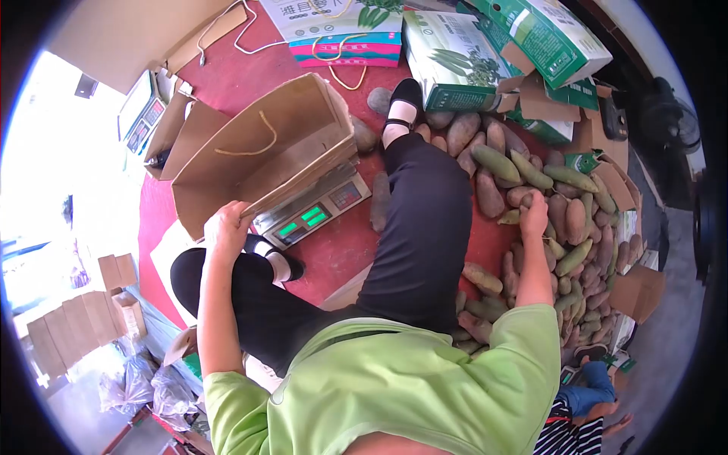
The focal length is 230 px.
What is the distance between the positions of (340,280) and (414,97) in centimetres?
60.5

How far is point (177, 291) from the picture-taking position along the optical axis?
1.016 feet

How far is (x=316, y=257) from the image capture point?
2.410 feet

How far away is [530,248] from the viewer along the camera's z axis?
0.383m

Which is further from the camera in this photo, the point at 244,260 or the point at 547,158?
the point at 547,158

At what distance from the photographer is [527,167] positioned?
0.556 metres

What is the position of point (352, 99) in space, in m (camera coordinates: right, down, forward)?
(-0.016, -0.403, 0.665)

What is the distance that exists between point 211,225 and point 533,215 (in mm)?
634

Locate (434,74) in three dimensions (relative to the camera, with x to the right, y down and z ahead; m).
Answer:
(0.185, -0.363, 0.449)

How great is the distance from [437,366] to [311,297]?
59.6 cm

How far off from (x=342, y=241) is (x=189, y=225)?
455mm

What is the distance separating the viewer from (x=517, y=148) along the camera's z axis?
0.569m

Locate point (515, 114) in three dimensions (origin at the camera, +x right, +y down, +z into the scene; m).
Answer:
(0.504, -0.355, 0.551)

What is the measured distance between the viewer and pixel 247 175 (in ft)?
1.963

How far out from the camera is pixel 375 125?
26.12 inches

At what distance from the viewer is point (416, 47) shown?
48.5 cm

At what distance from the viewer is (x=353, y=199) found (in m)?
0.672

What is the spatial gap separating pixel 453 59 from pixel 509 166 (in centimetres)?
33.7

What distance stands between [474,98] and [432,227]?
0.440 m

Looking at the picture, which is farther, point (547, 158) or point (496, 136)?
point (547, 158)
